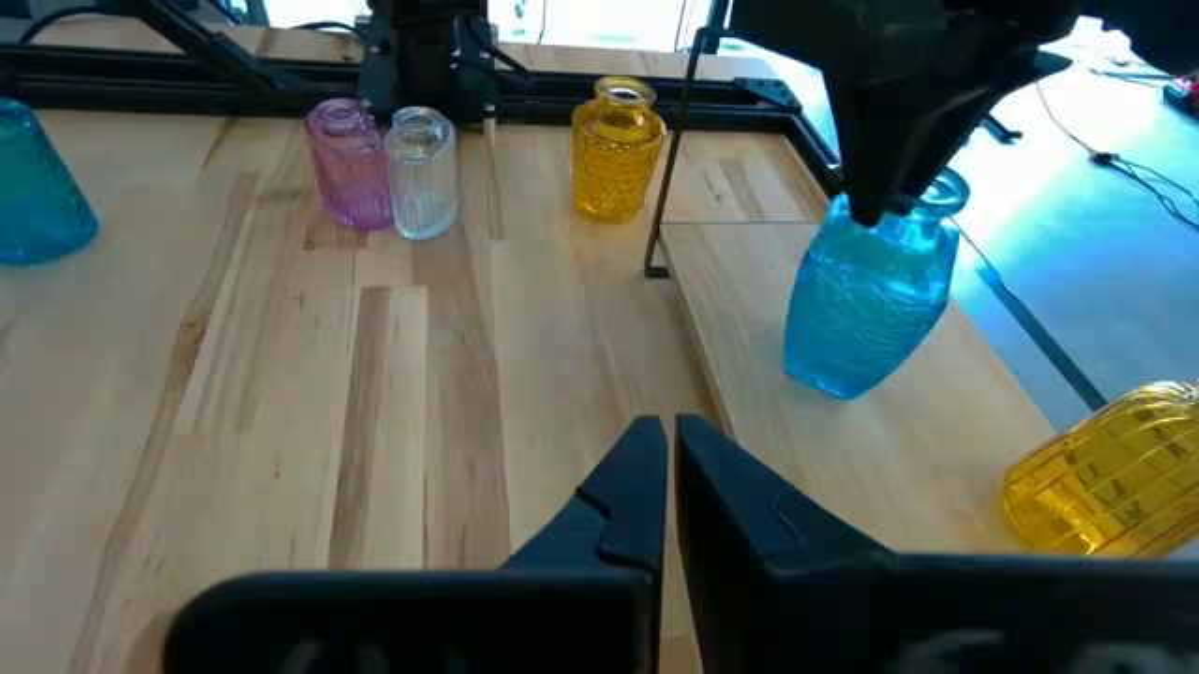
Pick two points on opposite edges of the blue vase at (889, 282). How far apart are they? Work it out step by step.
True size ~ 6.7 cm
Opposite edges: (801, 265), (946, 294)
Size in pixels = sqrt((946 - 801)**2 + (294 - 265)**2) = 148 px
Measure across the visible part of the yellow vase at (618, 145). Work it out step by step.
True size ~ 11.0 cm
Opposite edges: (618, 77), (618, 221)
Size in pixels = 221 - 77 = 144 px
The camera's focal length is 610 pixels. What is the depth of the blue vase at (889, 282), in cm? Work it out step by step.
Depth = focal length * true size / size in pixels = 610 * 6.7 / 148 = 27.6 cm
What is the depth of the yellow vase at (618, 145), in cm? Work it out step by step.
Depth = focal length * true size / size in pixels = 610 * 11.0 / 144 = 46.6 cm
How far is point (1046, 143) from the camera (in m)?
2.742
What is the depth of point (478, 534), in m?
0.313
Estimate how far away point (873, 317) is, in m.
0.293
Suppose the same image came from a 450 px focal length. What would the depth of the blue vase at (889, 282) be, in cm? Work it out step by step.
Depth = focal length * true size / size in pixels = 450 * 6.7 / 148 = 20.4 cm
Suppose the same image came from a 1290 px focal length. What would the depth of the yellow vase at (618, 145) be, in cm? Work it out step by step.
Depth = focal length * true size / size in pixels = 1290 * 11.0 / 144 = 98.5 cm
